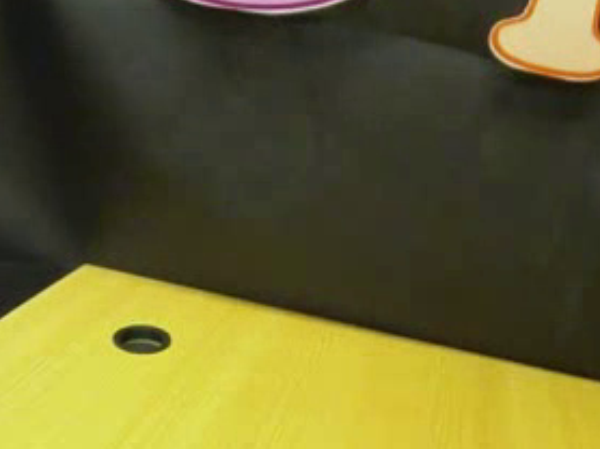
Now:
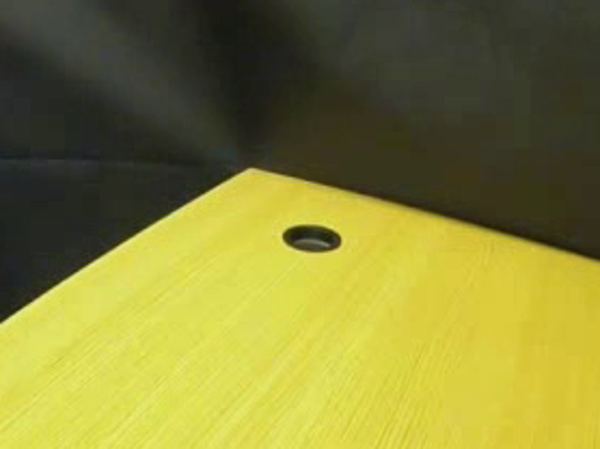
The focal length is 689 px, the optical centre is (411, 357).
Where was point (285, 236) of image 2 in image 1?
[116, 337]
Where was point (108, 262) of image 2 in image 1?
out of view
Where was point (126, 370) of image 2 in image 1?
out of view
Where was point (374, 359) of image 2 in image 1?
out of view
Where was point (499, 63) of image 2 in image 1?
[320, 150]
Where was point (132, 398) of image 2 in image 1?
out of view
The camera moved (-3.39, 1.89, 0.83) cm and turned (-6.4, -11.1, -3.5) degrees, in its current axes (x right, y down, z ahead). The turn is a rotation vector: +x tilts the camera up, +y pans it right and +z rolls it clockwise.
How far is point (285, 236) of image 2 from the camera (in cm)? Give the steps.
Match in image 1: (116, 337)
Lens distortion: too large to triangulate
Depth by eye ~ 60.3 cm
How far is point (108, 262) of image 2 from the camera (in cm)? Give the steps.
Match in image 1: out of view, so can't triangulate
Depth by eye ~ 49.7 cm
